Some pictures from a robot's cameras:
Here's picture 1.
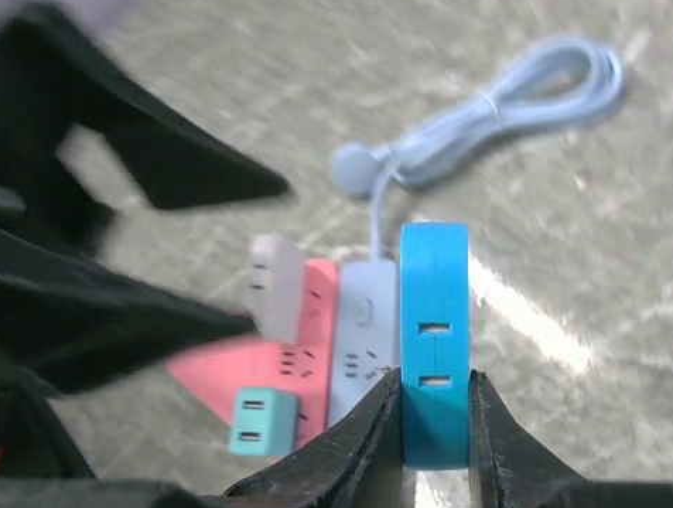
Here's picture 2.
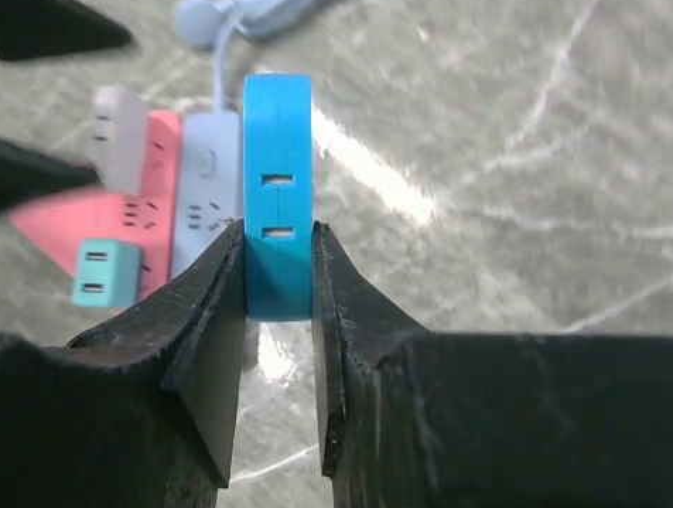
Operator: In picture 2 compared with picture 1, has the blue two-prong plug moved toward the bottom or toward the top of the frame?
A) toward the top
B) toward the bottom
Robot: A)
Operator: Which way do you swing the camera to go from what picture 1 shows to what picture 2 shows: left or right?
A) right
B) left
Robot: A)
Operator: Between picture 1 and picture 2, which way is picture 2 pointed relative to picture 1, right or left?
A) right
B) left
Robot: A)
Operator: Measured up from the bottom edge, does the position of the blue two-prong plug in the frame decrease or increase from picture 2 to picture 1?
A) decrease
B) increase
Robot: A)
